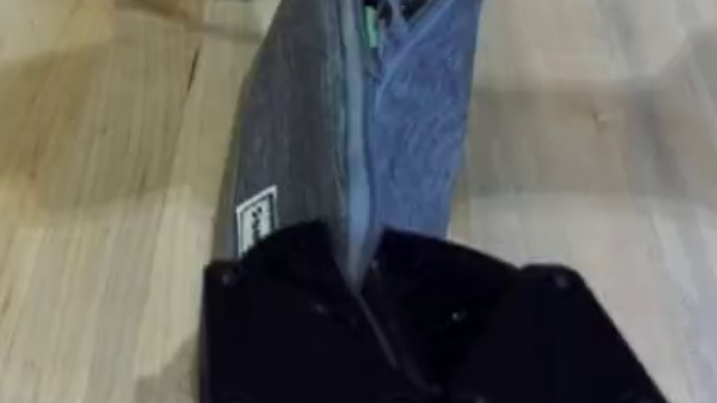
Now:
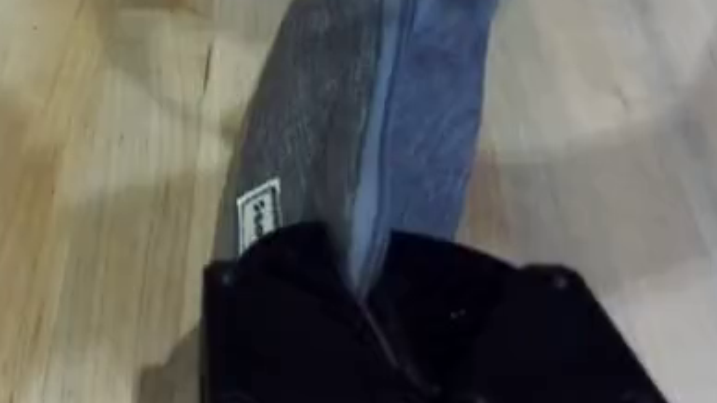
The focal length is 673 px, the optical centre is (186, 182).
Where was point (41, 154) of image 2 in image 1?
[26, 141]
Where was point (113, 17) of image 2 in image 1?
[108, 18]
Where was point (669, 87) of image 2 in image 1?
[646, 114]
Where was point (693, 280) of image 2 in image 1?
[651, 298]
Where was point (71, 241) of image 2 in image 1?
[46, 222]
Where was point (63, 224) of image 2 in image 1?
[41, 207]
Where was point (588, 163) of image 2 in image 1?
[557, 181]
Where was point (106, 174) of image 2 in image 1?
[86, 163]
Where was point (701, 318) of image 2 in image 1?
[655, 336]
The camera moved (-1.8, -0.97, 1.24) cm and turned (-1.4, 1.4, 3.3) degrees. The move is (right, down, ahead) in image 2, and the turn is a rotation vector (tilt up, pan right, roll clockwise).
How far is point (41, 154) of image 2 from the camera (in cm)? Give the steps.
Match in image 1: (26, 141)
Lens distortion: small
With the camera's turn undone = (26, 141) rotated by (1.4, -1.4, -3.3) degrees = (6, 134)
Parallax in x = 6 - 41 = -35 px
Pixels from centre = 6 - 186 = -180 px
Depth = (focal length * move right - pixels from centre * move ahead) / parallax = (673 * (-1.8) - (-180) * 1.24) / (-35) = (-1211.4 - (-223.2)) / (-35) = -988.2 / (-35) = 28.2 cm
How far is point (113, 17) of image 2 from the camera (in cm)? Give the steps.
Match in image 1: (108, 18)
Lens distortion: small
With the camera's turn undone = (108, 18) rotated by (1.4, -1.4, -3.3) degrees = (81, 5)
Parallax in x = 81 - 113 = -32 px
Pixels from centre = 81 - 186 = -105 px
Depth = (focal length * move right - pixels from centre * move ahead) / parallax = (673 * (-1.8) - (-105) * 1.24) / (-32) = (-1211.4 - (-130.2)) / (-32) = -1081.2 / (-32) = 33.8 cm
